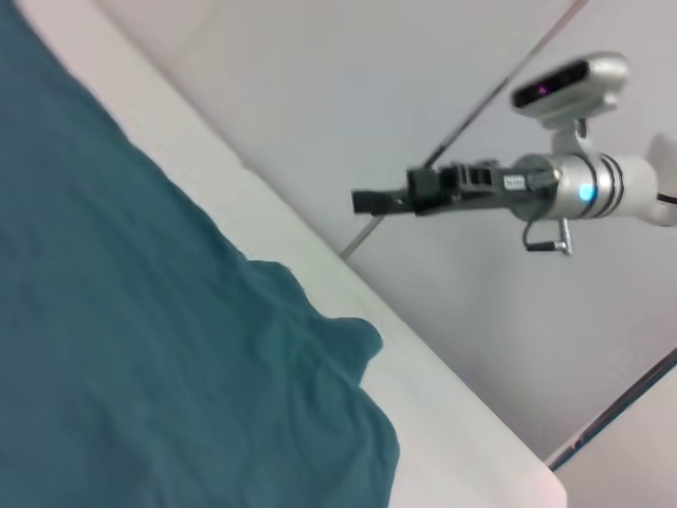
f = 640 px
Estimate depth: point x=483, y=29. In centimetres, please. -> 79.2 cm
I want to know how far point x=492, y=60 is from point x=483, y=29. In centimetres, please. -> 3.9 cm
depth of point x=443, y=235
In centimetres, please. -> 83.6 cm
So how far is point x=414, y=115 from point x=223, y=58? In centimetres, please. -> 28.8 cm
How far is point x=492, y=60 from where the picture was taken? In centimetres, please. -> 79.4 cm
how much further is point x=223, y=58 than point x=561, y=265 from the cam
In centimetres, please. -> 12.4 cm
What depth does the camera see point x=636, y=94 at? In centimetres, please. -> 75.0 cm
